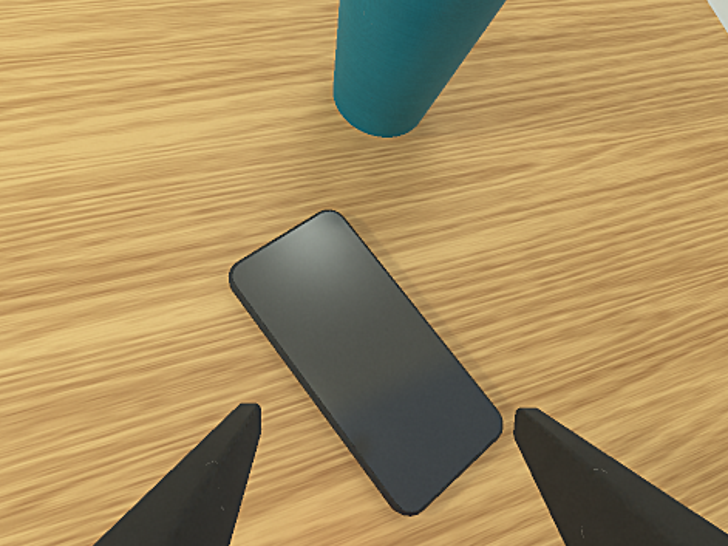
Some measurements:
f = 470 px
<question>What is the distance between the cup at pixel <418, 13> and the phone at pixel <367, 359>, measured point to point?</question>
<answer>14.6 centimetres</answer>
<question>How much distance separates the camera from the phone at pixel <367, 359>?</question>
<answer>22.0 centimetres</answer>
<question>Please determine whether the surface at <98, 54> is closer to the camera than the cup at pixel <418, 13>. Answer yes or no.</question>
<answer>No</answer>
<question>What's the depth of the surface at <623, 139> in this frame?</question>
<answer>31.9 centimetres</answer>
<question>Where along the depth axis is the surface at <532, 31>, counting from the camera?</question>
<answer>33.6 centimetres</answer>
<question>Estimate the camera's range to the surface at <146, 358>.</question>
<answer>20.5 centimetres</answer>
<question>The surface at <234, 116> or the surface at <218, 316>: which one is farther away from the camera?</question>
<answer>The surface at <234, 116></answer>
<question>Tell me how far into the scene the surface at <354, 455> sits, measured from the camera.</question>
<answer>20.5 centimetres</answer>
